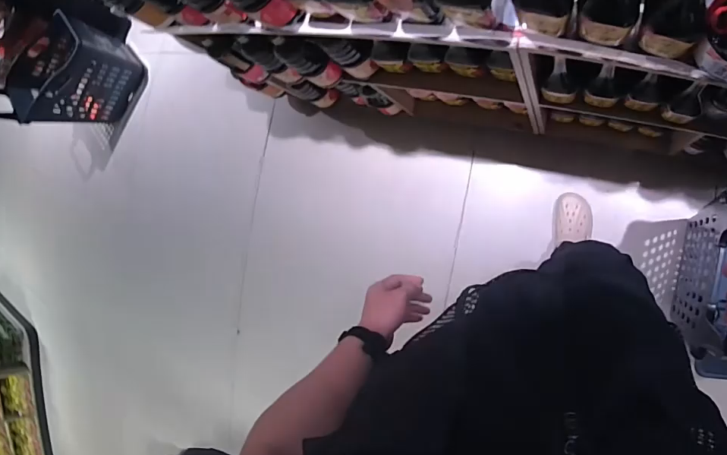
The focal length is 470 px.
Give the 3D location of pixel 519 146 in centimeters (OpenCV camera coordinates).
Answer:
(47.7, -24.5, 137.5)

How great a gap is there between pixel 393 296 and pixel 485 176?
89.3 cm

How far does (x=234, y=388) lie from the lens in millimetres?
1884

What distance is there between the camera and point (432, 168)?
1.52m

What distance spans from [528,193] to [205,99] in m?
1.43

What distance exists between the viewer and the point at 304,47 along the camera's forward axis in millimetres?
959

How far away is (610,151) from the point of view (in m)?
1.23

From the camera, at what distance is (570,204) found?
128.3 centimetres

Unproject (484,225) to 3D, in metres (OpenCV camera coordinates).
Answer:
(0.391, -0.004, 1.491)

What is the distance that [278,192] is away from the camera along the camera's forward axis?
177.4cm

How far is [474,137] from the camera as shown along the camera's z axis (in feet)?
4.72

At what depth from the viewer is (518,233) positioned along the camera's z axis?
1456 millimetres

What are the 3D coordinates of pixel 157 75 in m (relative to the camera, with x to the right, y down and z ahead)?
(-1.072, -0.722, 2.144)

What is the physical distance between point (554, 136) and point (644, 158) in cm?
28.4

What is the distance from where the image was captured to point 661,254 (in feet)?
4.01

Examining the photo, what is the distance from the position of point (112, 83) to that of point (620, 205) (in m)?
2.22
